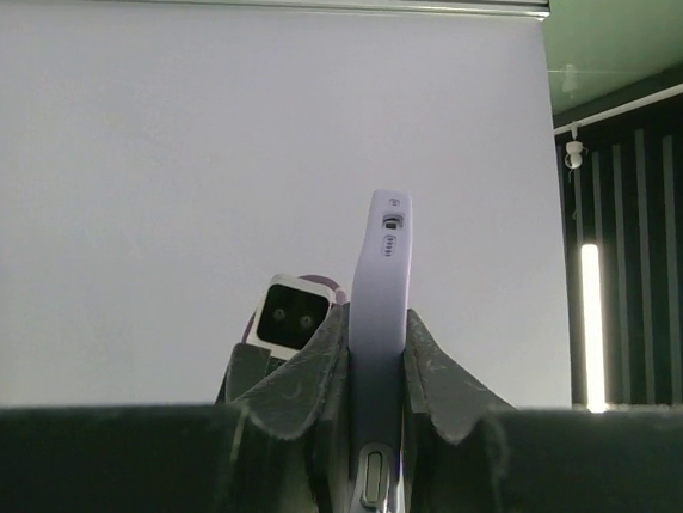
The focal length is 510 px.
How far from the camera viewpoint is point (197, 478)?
3.3 centimetres

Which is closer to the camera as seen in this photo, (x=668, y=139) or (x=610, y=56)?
(x=610, y=56)

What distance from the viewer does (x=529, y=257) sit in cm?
90.4

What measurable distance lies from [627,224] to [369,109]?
1.92 meters

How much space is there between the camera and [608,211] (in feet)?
7.89

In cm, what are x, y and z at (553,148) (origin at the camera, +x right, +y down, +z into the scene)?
(38.9, -19.7, 90.6)

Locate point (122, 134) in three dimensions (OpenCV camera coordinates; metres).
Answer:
(-0.327, -0.184, 0.798)

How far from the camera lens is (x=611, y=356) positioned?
2.44 meters

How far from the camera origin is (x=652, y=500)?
29mm

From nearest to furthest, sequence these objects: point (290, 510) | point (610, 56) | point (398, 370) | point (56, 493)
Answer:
point (56, 493)
point (290, 510)
point (398, 370)
point (610, 56)

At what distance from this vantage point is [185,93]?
0.81 metres

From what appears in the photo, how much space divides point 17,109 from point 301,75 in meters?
0.41

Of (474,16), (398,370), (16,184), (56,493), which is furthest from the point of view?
(474,16)

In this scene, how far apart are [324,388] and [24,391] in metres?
0.85

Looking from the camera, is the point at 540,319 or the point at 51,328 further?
the point at 540,319

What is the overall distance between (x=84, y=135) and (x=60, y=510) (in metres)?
0.86

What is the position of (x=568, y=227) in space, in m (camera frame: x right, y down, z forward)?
(1.251, -0.158, 2.715)

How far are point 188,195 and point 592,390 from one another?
8.199ft

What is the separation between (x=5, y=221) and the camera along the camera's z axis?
2.539ft

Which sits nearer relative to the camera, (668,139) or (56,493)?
(56,493)

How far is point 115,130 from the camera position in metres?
0.80

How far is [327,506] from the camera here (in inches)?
2.72

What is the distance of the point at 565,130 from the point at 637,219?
0.59 meters
